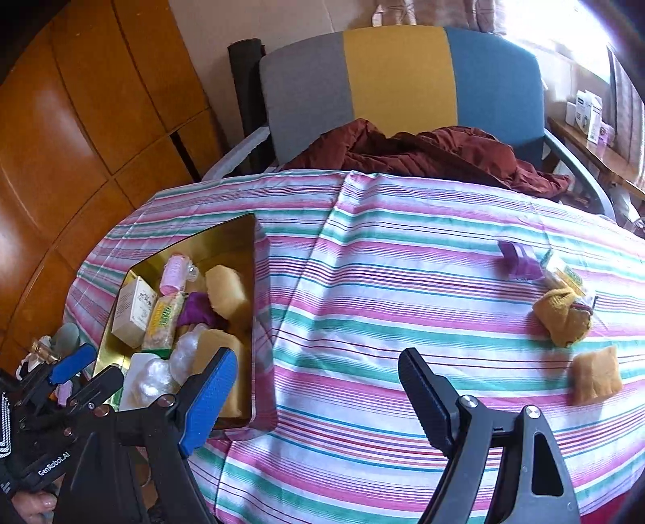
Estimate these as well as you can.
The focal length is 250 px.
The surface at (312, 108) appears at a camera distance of 0.799 m.
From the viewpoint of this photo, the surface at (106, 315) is 0.389 m away.
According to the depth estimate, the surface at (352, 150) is 0.542 m from the camera.
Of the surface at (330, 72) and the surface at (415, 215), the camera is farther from the surface at (330, 72).
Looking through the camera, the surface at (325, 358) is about 0.236 m away.
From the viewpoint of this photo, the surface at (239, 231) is 0.354 m away.
